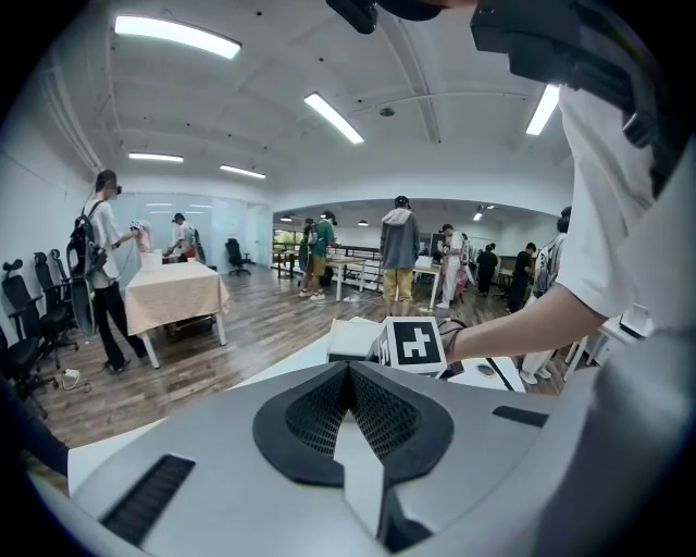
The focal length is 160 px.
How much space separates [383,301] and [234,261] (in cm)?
462.8

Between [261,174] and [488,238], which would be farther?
[488,238]

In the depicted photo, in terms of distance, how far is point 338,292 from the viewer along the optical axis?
10.010ft

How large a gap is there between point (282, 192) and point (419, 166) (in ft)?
14.097

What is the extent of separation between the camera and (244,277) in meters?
4.219

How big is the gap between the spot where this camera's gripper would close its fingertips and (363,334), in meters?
0.306

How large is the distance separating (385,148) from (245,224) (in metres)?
4.719

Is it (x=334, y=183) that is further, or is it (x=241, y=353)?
(x=334, y=183)

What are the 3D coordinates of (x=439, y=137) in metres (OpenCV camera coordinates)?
(1.758, -2.742, 2.301)

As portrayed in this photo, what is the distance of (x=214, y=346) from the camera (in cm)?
138.1

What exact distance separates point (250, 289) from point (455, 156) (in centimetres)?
501.2

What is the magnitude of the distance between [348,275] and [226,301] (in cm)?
350.9

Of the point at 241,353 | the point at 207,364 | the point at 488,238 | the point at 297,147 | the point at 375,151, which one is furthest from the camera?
the point at 488,238

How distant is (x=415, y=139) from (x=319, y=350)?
13.478 feet

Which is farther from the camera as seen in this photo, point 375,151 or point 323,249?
point 375,151

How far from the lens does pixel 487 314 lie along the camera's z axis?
2686mm

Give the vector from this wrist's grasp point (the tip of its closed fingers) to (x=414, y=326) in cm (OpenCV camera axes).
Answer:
(6.7, -0.1, 6.4)

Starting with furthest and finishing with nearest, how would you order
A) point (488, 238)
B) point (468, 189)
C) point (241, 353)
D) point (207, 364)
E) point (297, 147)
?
point (488, 238) > point (297, 147) > point (468, 189) > point (241, 353) > point (207, 364)

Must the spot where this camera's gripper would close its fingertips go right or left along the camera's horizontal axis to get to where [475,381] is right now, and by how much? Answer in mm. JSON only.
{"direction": "right", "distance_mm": 325}

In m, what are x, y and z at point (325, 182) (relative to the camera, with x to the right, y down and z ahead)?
(-0.590, -2.628, 3.973)

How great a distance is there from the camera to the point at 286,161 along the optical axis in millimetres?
4235

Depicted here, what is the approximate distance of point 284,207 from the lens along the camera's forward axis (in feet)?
16.390

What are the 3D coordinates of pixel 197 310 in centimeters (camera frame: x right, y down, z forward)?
(-132.7, 26.4, 113.9)

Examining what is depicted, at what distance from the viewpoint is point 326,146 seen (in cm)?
347.1

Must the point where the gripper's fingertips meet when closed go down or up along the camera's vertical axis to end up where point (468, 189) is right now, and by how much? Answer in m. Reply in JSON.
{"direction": "up", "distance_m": 1.742}

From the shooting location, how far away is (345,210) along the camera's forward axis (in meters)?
5.486

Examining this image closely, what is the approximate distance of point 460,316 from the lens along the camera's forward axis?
2634 mm
